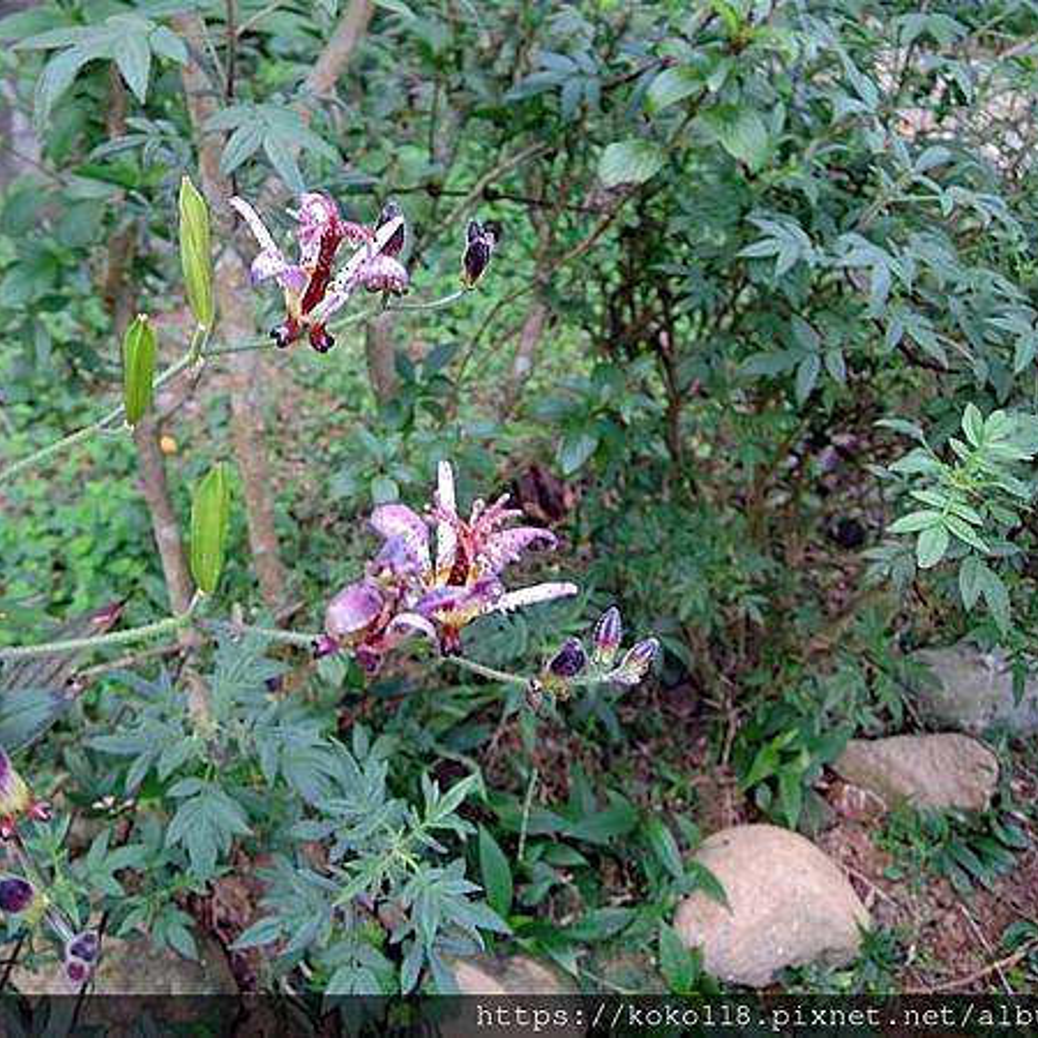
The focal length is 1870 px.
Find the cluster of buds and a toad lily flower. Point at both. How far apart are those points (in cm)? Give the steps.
Cluster of buds: pixel (593, 660), depth ≈ 30.3 cm
Toad lily flower: pixel (434, 577), depth ≈ 28.2 cm
Gap across the image ≈ 3.0 cm
Depth gap = 30.3 - 28.2 = 2.1 cm
Distance = √(gap across the image² + depth gap²) = √(3.0² + 2.1²) = 3.7 cm
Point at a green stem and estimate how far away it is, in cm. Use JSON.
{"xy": [51, 647], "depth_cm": 27.5}
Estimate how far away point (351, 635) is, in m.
0.266
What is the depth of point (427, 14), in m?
0.460
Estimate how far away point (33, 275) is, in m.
0.460
